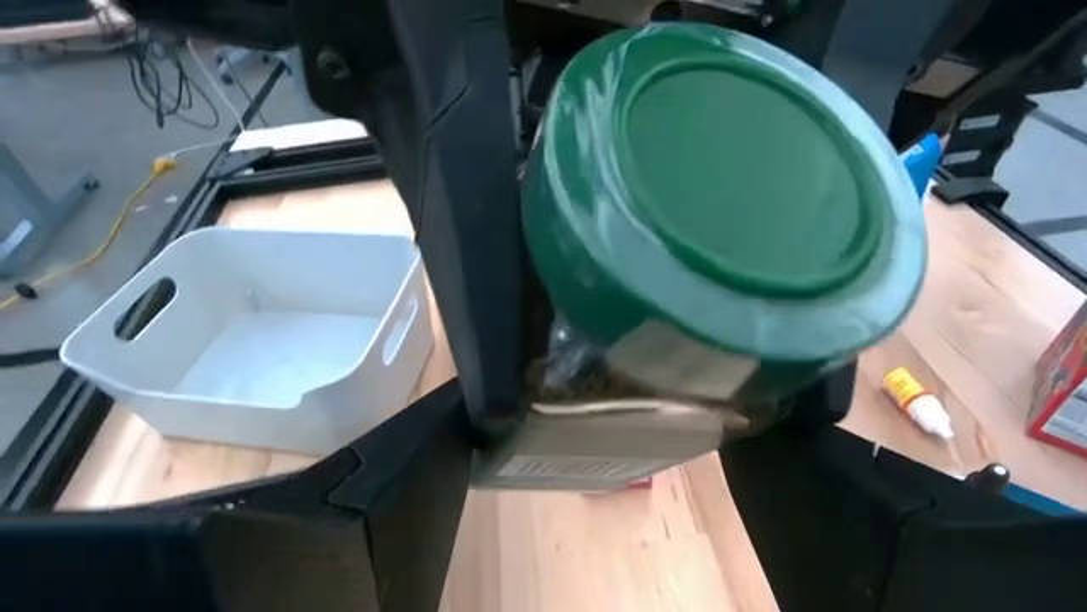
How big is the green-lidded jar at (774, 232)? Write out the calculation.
True size ~ 4.6 cm
Opposite edges: (523, 200), (924, 252)
Apparent size = sqrt((924 - 523)**2 + (252 - 200)**2) = 404 px
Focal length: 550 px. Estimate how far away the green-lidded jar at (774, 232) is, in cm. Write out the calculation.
Distance from the camera = focal length * true size / apparent size = 550 * 4.6 / 404 = 6.3 cm
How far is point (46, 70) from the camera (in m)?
3.67
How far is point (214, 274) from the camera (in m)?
0.42
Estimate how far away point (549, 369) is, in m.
0.07
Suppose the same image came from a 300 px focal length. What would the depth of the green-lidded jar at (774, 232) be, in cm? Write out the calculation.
Distance from the camera = focal length * true size / apparent size = 300 * 4.6 / 404 = 3.4 cm
